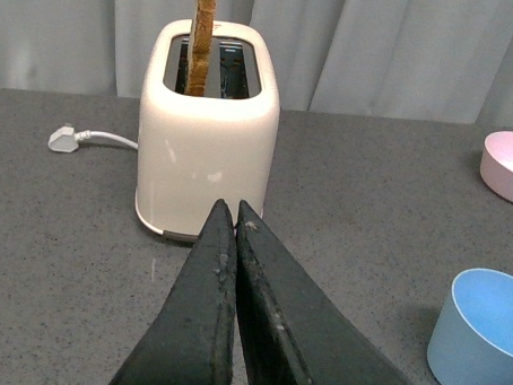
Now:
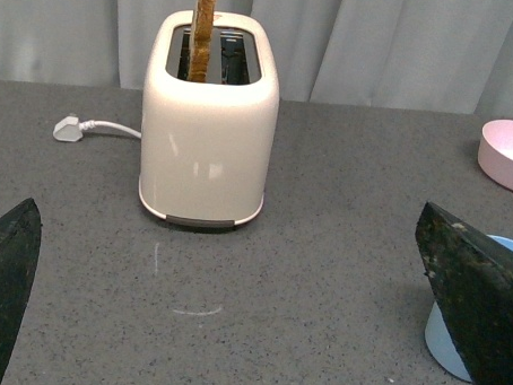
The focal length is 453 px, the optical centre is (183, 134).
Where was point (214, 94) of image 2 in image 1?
[212, 108]
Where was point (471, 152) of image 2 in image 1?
[473, 164]
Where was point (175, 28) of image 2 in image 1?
[173, 38]
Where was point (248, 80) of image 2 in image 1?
[247, 92]
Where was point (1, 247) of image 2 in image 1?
on the gripper
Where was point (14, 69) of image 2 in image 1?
[9, 76]
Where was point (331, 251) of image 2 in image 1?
[332, 267]
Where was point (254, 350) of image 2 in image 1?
hidden
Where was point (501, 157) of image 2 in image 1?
[503, 169]
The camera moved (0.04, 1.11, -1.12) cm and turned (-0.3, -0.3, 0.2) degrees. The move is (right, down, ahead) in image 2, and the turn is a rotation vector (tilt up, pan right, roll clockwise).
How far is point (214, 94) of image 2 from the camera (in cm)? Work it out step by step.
Same point in image 1: (212, 108)
Lens distortion: small
Without the rotation = (212, 108) rotated by (0.3, 0.3, -0.2) degrees = (214, 106)
Shift in y = 106 − 94 = 12 px
Pixels from centre = 106 − 134 = -28 px
Depth = (focal length × move down − pixels from centre × move ahead) ÷ shift = (453 × 1.11 − (-28) × (-1.12)) ÷ 12 = (502.83 − 31.36) ÷ 12 = 471.47 ÷ 12 = 39.3 cm
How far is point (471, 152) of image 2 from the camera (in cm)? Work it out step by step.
Same point in image 1: (473, 164)
Lens distortion: small
Without the rotation = (473, 164) rotated by (0.3, 0.3, -0.2) degrees = (476, 161)
Shift in y = 161 − 152 = 9 px, too small to triangulate
Depth ≈ 63.0 cm
